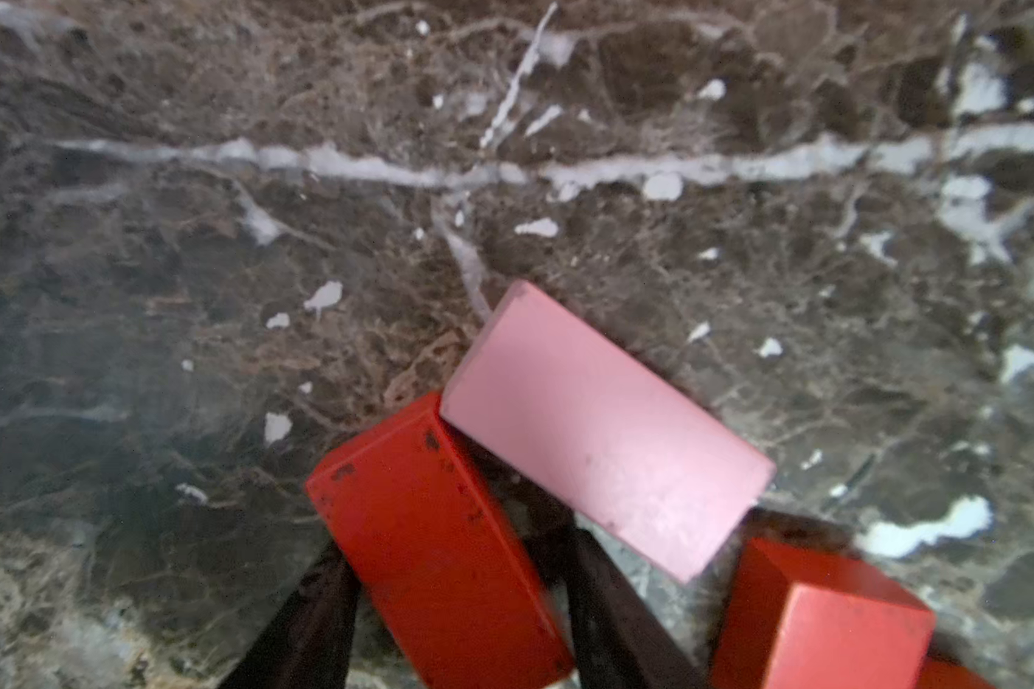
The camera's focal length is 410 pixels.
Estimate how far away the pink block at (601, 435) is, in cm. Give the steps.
Actual span ≈ 2.8 cm
Endpoints: (558, 496), (649, 370)
Span in pixels = √((649 - 558)² + (496 - 370)²) = 155 px
Distance from the camera = focal length · actual span / span in pixels = 410 · 2.8 / 155 = 7.4 cm
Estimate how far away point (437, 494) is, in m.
0.078
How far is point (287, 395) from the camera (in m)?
0.093
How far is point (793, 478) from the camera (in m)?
0.094
